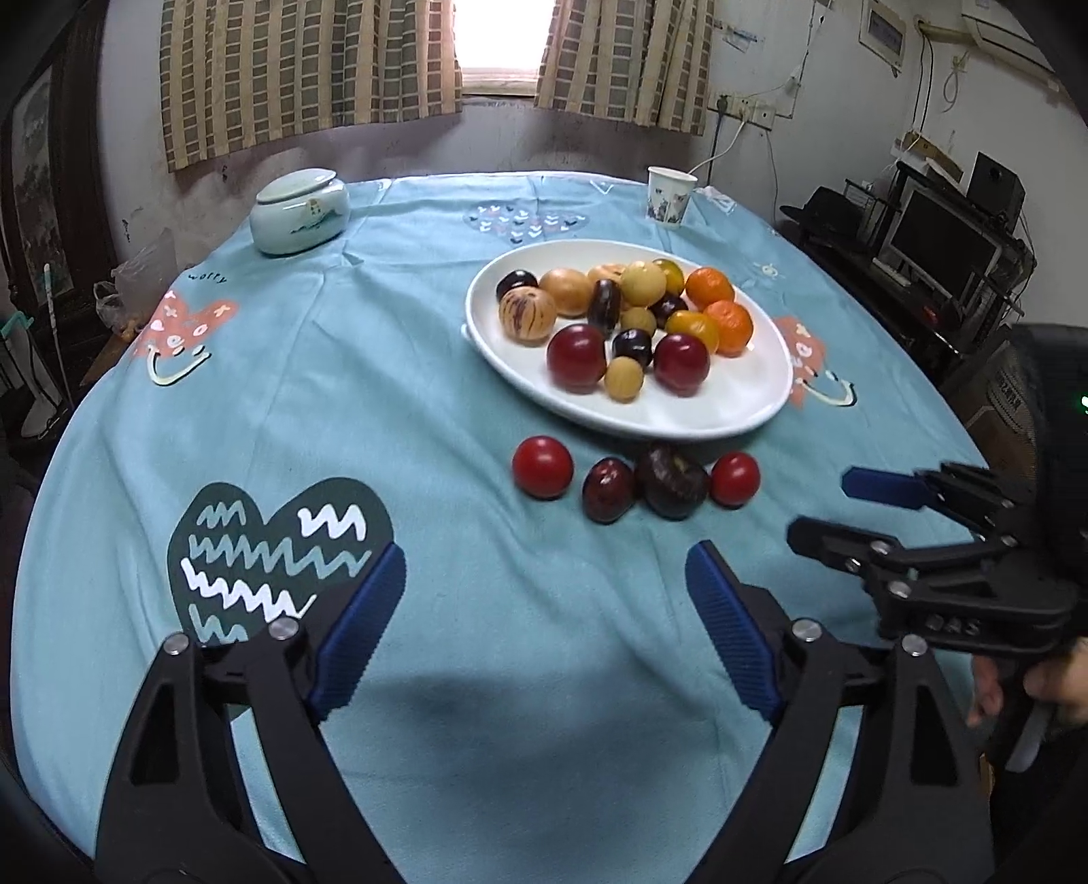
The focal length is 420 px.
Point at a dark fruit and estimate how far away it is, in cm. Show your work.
Pixel: (610, 483)
Edge pixels: (608, 457), (608, 523)
Size in the image = 523 - 457 = 66 px
Actual size ≈ 3.4 cm
Distance = focal length · actual size / size in the image = 420 · 3.4 / 66 = 21.6 cm
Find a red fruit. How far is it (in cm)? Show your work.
Pixel: (542, 462)
Edge pixels: (542, 436), (542, 499)
Size in the image = 499 - 436 = 63 px
Actual size ≈ 3.3 cm
Distance = focal length · actual size / size in the image = 420 · 3.3 / 63 = 22.0 cm
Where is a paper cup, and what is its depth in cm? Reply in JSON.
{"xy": [670, 188], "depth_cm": 48.9}
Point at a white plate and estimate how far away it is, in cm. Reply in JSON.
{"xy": [746, 391], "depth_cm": 29.0}
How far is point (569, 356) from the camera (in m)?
0.252
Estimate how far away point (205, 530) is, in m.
0.180
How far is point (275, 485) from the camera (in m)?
0.208
